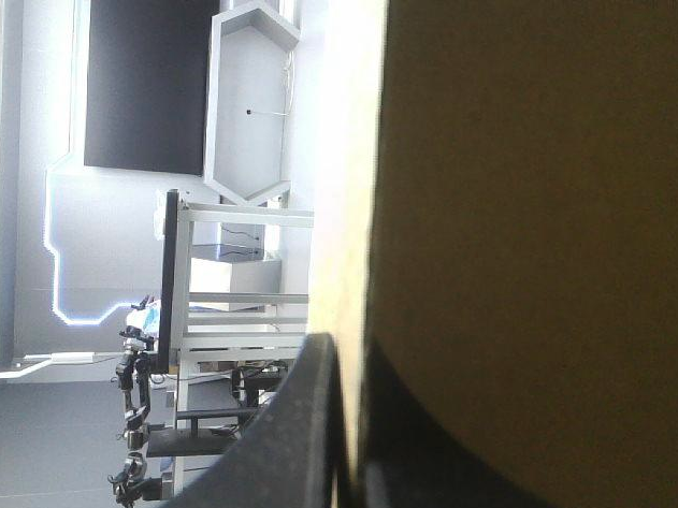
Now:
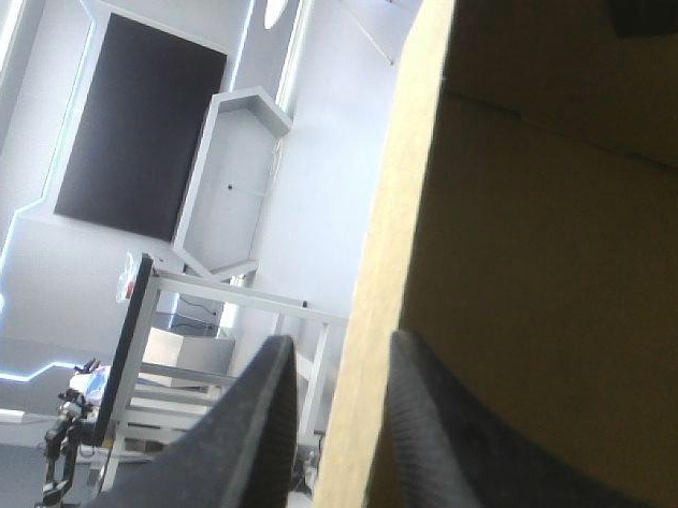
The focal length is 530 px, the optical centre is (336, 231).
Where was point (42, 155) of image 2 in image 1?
[59, 108]
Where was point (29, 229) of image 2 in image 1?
[64, 184]
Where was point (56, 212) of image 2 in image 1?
[86, 163]
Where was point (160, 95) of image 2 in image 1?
[160, 25]
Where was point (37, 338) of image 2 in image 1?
[96, 286]
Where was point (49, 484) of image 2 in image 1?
[130, 411]
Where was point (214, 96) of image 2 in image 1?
[214, 17]
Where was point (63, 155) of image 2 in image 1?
[79, 105]
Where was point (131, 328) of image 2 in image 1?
[171, 261]
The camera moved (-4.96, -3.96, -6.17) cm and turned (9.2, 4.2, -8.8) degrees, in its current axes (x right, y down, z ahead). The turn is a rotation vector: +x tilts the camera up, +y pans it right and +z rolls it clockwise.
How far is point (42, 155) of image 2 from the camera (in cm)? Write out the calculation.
Same point in image 1: (59, 108)
Lens distortion: small
Corrected for the turn = (59, 108) rotated by (-9.2, -4.2, 8.8) degrees = (33, 148)
Parallax in x = 33 - 42 = -9 px, too small to triangulate
Depth by eye: about 476.2 cm
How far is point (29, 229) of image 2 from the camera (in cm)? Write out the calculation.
Same point in image 1: (64, 184)
Lens distortion: small
Corrected for the turn = (64, 184) rotated by (-9.2, -4.2, 8.8) degrees = (20, 223)
Parallax in x = 20 - 29 = -9 px, too small to triangulate
Depth by eye: about 459.1 cm
